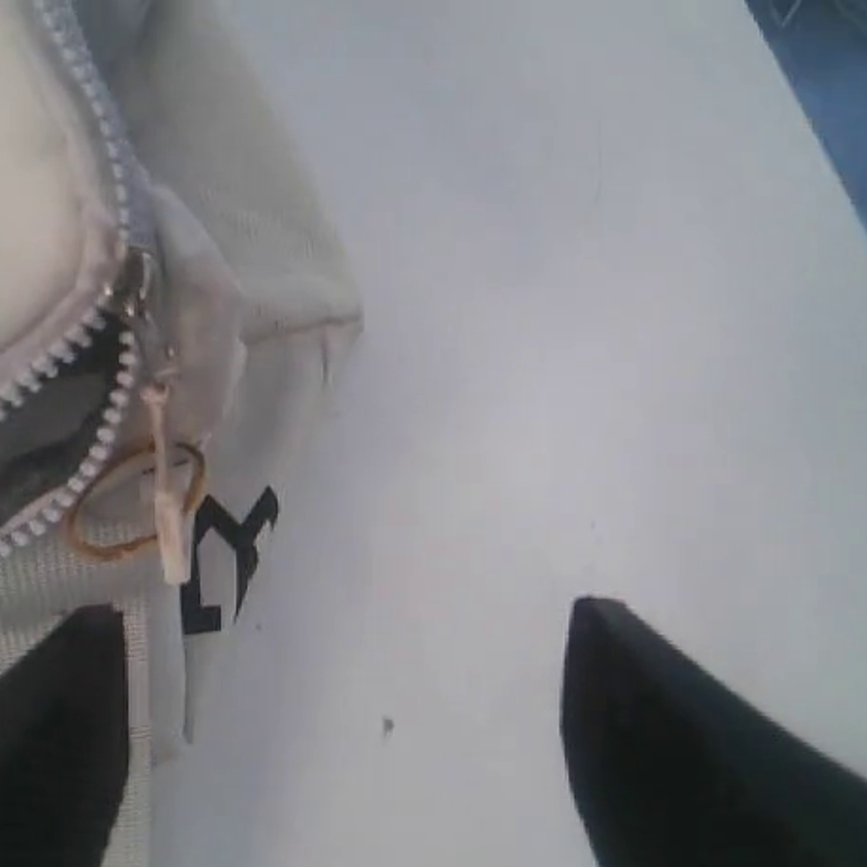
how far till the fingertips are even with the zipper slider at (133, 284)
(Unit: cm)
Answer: 5 cm ahead.
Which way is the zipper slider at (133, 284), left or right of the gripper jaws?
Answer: Left, that's it.
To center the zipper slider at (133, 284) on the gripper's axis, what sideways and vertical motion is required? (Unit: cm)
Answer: The gripper should go 3 cm left and 4 cm up.
